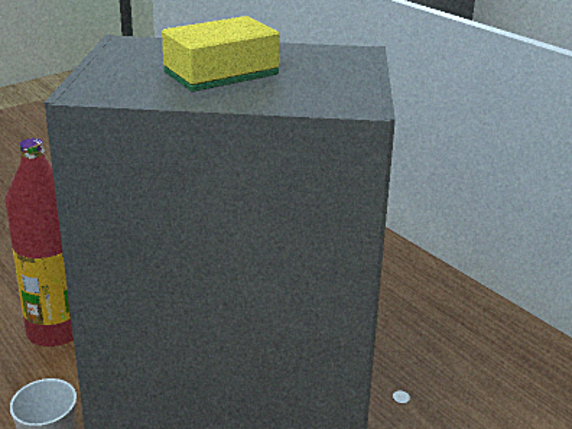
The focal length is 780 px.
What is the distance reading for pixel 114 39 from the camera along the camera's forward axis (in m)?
0.775

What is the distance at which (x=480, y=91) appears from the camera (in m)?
1.281

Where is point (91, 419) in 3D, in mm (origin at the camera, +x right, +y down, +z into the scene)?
(-196, 205, 804)

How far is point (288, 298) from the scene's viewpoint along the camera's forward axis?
710mm

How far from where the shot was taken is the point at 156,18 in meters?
2.062

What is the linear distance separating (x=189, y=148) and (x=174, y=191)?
44mm

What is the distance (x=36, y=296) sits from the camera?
3.670ft

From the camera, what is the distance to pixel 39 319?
1.140m

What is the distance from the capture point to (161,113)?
625mm

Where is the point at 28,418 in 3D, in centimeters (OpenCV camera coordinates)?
(-32.2, 25.2, 99.7)

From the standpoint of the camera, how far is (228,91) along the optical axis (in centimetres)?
66.1

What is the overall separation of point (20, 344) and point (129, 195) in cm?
59.9
